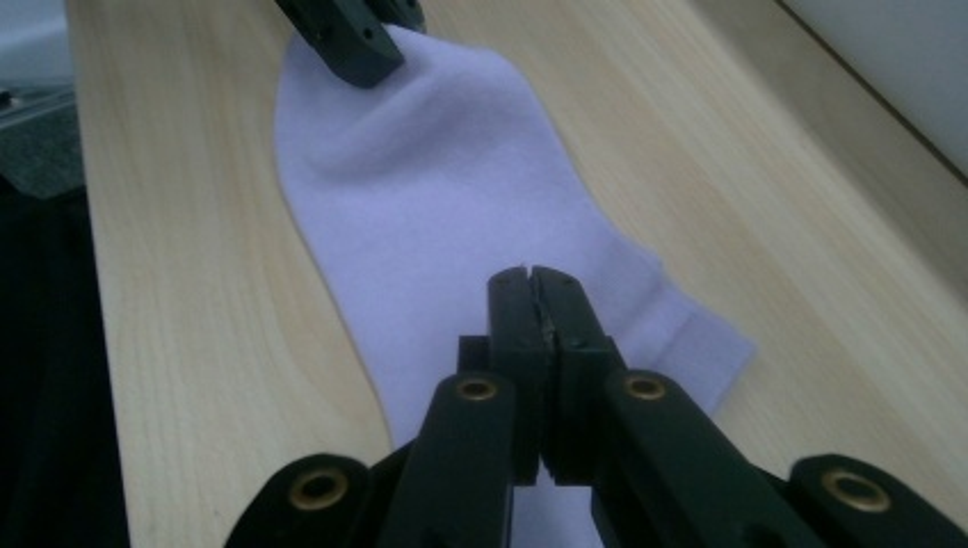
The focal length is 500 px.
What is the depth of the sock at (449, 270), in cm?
15.7
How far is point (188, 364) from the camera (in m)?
0.142
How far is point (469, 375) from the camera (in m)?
0.070
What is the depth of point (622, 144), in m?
0.171
